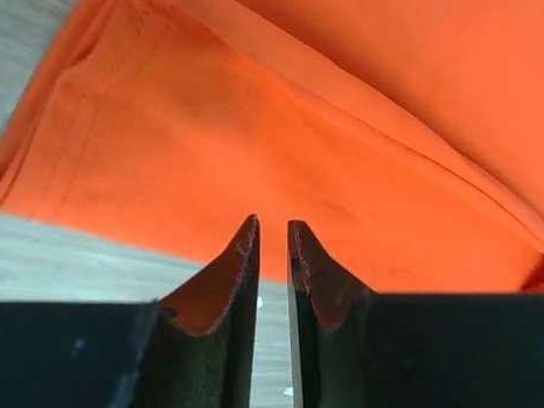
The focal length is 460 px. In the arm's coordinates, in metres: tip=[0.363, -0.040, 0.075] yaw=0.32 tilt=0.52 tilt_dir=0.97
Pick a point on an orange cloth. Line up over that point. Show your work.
Orange cloth: at (413, 71)
Spot straight below the gripper: (221, 146)
Offset right in the image ≈ 0.093 m
Offset up in the image ≈ 0.020 m
Image right, in the arm's axes = (cos(yaw), sin(yaw)) = (cos(0.32), sin(0.32)) = (0.949, 0.315)
Image up, in the arm's axes = (-sin(yaw), cos(yaw)) = (-0.315, 0.949)
Move = offset right × image right + offset up × image up = 0.093 × (0.949, 0.315) + 0.020 × (-0.315, 0.949) = (0.082, 0.048) m
Target = tip + move = (0.363, -0.040) + (0.082, 0.048) = (0.445, 0.008) m
Distance to move = √(0.082² + 0.048²) = 0.095 m
Lined up to begin with (within 0.02 m)? 0.095 ≥ 0.02, so no
